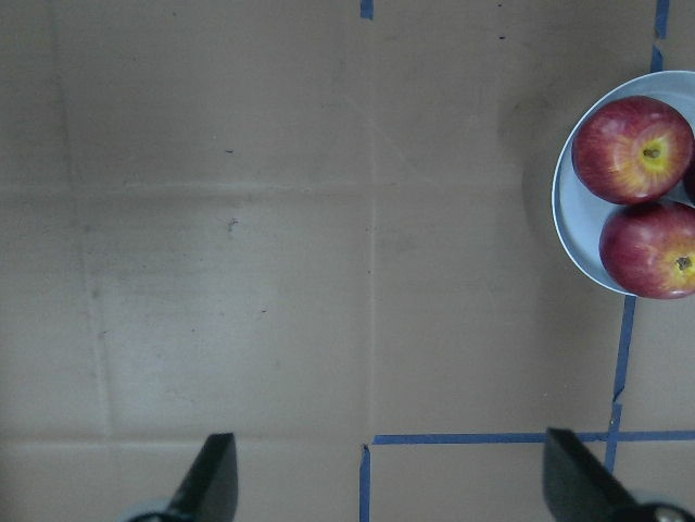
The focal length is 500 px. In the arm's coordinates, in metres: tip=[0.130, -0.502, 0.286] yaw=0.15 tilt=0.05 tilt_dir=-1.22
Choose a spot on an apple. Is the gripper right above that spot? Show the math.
Apple: pixel (633, 149)
Going straight down, the gripper lands at: (362, 277)
Error right in the image ≈ 0.190 m
Error up in the image ≈ 0.102 m
Image right, in the arm's axes = (cos(yaw), sin(yaw)) = (cos(0.15), sin(0.15)) = (0.989, 0.149)
Image up, in the arm's axes = (-sin(yaw), cos(yaw)) = (-0.149, 0.989)
Move = error right * image right + error up * image up = 0.190 * (0.989, 0.149) + 0.102 * (-0.149, 0.989) = (0.173, 0.129) m
New position = tip + move = (0.130, -0.502) + (0.173, 0.129) = (0.303, -0.373) m
Distance to move = sqrt(0.173^2 + 0.129^2) = 0.216 m
Lined up (within 0.02 m)? 0.216 >= 0.02, so no
